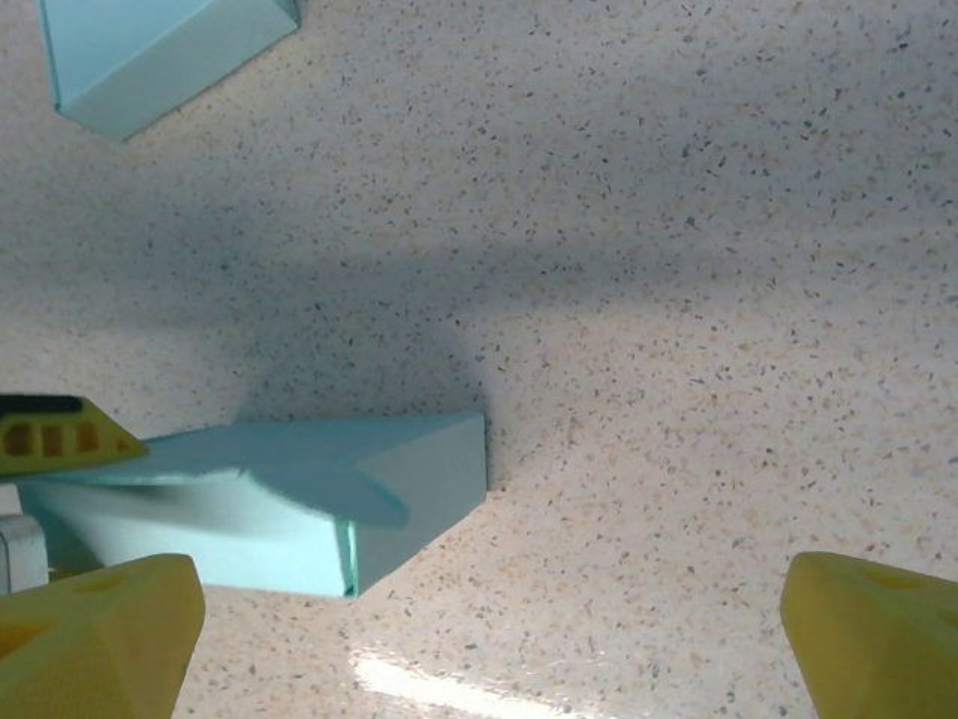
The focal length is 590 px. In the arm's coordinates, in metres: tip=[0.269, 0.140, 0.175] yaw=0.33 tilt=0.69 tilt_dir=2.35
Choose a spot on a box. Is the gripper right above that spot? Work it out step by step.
Box: at (421, 480)
Where the gripper would land: (622, 503)
Gap right in the image ≈ -0.060 m
Gap up in the image ≈ 0.012 m
Image right, in the arm's axes = (cos(yaw), sin(yaw)) = (cos(0.33), sin(0.33)) = (0.946, 0.324)
Image up, in the arm's axes = (-sin(yaw), cos(yaw)) = (-0.324, 0.946)
Move = gap right × image right + gap up × image up = -0.060 × (0.946, 0.324) + 0.012 × (-0.324, 0.946) = (-0.061, -0.008) m
Goal = tip + move = (0.269, 0.140) + (-0.061, -0.008) = (0.208, 0.132) m
Distance to move = √((-0.061)² + (-0.008)²) = 0.062 m
Lined up (within 0.02 m)? 0.062 ≥ 0.02, so no
